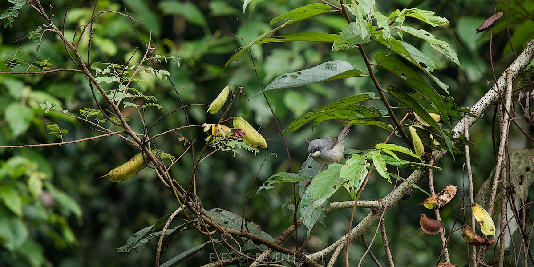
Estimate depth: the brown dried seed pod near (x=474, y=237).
Depth: 1.22m.
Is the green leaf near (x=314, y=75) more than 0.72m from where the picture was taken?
Yes
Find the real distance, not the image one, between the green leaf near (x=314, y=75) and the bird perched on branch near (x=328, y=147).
roughly 0.28m
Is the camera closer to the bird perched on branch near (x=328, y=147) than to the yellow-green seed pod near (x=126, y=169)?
No
